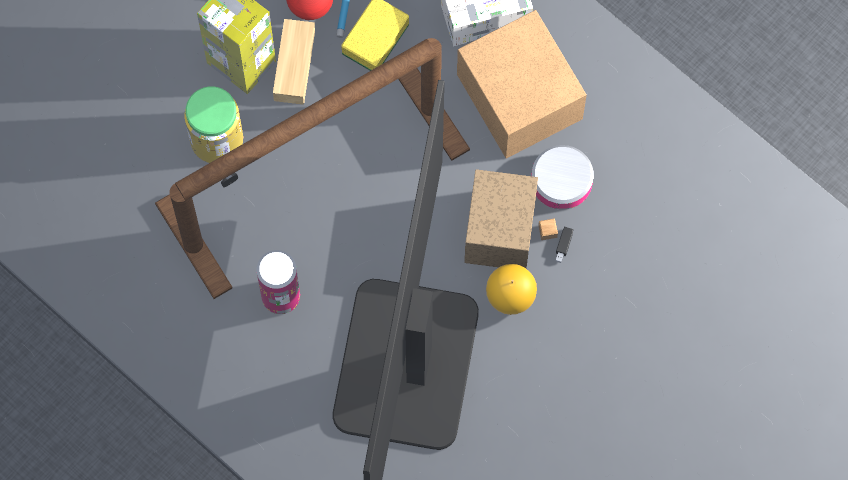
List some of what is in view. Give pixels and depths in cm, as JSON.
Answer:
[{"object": "jar", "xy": [213, 123], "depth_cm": 382.2}, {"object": "sponge", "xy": [375, 34], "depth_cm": 395.8}]

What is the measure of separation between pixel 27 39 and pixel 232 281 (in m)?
0.461

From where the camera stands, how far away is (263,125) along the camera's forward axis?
395.3 centimetres

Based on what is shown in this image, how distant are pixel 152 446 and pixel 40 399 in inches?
8.03

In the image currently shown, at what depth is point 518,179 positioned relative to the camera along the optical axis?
12.564 ft

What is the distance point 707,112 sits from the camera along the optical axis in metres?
3.960

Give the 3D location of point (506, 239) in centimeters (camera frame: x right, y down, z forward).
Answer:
(11.1, -0.1, 380.4)

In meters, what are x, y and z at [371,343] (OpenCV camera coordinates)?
(-0.071, 0.140, 3.850)

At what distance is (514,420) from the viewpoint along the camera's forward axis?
3828mm

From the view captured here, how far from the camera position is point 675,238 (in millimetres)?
3905

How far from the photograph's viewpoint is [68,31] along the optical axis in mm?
3994

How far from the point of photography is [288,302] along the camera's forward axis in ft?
12.545

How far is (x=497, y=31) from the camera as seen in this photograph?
3888mm

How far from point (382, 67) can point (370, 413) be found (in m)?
0.473

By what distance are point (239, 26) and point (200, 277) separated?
13.91 inches
